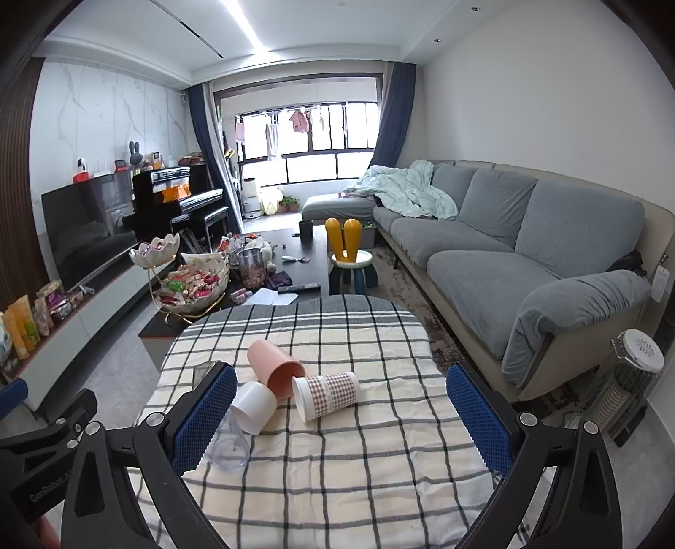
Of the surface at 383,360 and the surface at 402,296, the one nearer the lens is the surface at 383,360.
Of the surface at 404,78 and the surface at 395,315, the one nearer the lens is the surface at 395,315.
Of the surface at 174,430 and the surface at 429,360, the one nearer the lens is the surface at 174,430.
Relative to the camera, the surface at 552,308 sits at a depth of 44.8 centimeters.
